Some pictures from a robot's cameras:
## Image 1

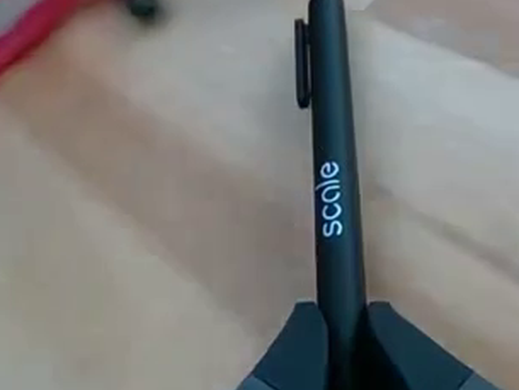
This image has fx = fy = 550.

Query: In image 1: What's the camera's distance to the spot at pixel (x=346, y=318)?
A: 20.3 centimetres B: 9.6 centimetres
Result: B: 9.6 centimetres
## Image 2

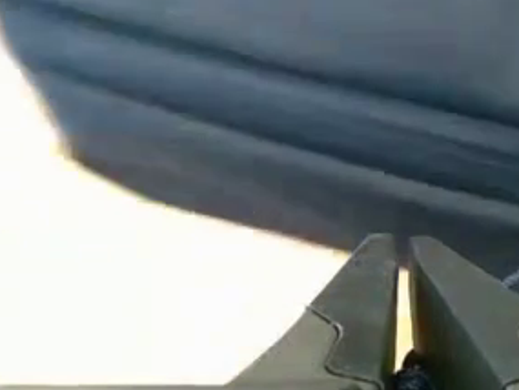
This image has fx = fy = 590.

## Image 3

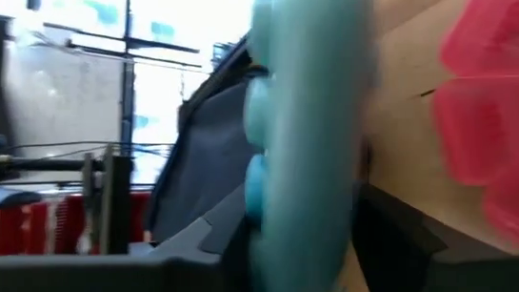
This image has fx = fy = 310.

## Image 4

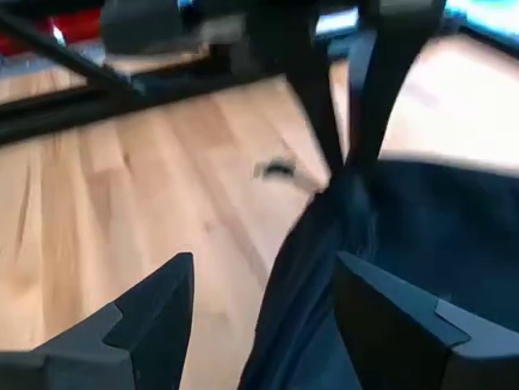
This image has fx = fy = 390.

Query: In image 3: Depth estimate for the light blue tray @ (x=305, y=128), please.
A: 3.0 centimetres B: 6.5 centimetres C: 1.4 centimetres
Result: B: 6.5 centimetres
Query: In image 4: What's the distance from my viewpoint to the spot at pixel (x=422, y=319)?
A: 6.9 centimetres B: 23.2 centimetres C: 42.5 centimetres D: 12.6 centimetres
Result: A: 6.9 centimetres
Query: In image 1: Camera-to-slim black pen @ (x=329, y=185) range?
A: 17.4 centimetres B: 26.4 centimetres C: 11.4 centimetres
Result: C: 11.4 centimetres
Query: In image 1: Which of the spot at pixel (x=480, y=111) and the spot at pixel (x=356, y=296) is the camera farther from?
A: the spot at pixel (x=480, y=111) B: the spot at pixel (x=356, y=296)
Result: A: the spot at pixel (x=480, y=111)
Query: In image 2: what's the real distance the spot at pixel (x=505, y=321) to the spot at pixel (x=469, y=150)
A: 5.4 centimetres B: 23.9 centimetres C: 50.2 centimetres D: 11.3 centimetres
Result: D: 11.3 centimetres
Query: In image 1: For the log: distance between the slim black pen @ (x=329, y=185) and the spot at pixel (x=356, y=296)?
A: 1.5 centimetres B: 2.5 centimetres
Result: B: 2.5 centimetres
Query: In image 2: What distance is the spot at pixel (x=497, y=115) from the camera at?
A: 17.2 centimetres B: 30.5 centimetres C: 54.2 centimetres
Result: A: 17.2 centimetres
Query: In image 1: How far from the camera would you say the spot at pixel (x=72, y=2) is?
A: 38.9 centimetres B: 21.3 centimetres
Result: B: 21.3 centimetres
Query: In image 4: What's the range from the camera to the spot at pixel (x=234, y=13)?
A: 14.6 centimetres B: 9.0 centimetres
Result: A: 14.6 centimetres
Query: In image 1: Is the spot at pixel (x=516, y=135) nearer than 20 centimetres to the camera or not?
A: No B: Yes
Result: B: Yes
